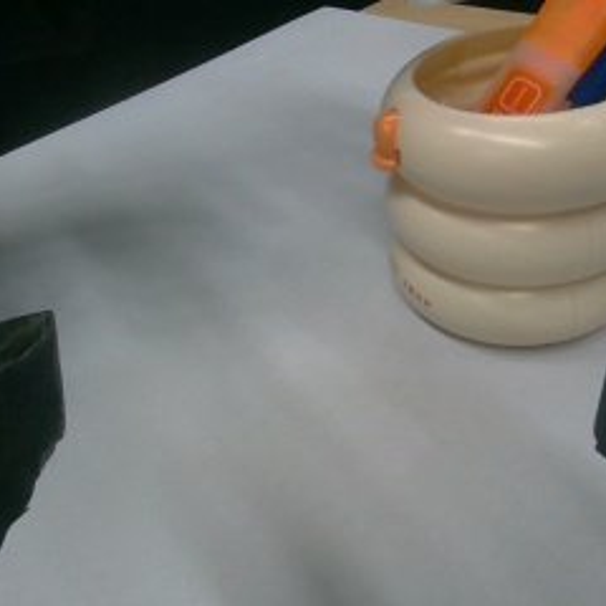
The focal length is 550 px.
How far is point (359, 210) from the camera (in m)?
0.317
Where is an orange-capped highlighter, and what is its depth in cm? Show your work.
Position in the image: (571, 29)
Endpoints: (523, 33), (582, 72)
Span in the image = sqrt((582 - 523)**2 + (72 - 33)**2) = 71 px
True span ~ 2.6 cm
Distance = focal length * true span / span in the image = 550 * 2.6 / 71 = 20.1 cm
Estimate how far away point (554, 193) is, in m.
0.166
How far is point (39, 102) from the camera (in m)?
0.765
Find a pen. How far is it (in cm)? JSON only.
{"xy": [597, 79], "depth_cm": 18.6}
